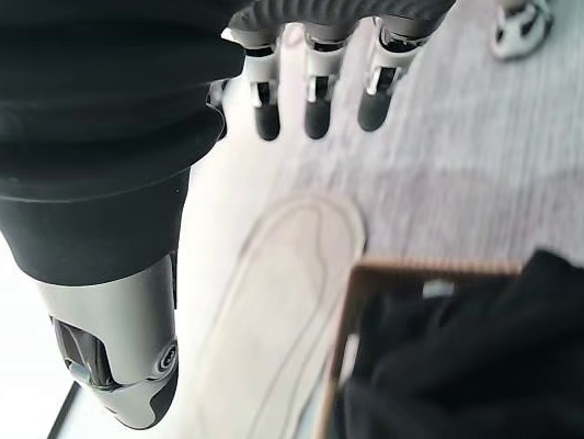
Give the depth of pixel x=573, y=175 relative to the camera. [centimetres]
Roughly 53.4 cm from the viewpoint.
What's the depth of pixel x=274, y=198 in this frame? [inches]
41.9 in from the camera.
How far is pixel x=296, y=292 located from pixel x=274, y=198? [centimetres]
Approximately 34.1 cm.
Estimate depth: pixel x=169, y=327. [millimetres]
125 mm or so.
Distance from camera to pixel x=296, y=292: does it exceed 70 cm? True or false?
True.
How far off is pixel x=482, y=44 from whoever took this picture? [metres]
That's 0.742 m.
